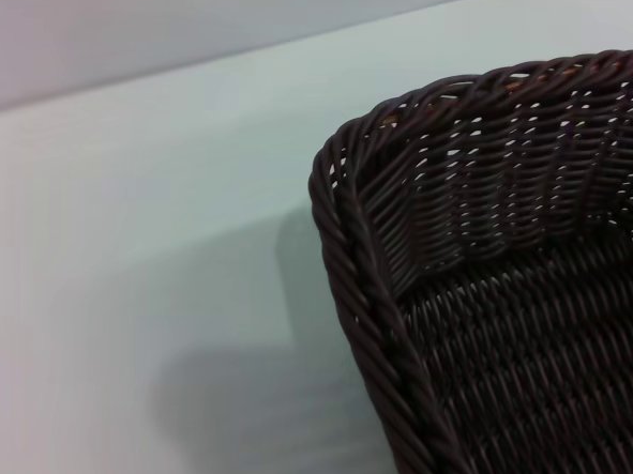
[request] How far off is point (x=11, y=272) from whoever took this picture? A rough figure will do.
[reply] About 404 mm.
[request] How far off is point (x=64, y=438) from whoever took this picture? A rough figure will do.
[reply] 349 mm.
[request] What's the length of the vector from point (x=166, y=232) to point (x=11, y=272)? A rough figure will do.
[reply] Somewhere around 97 mm.
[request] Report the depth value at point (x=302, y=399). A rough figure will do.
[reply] The camera is 365 mm from point (x=302, y=399).
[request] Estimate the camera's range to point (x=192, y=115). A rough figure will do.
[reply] Somewhere near 477 mm.
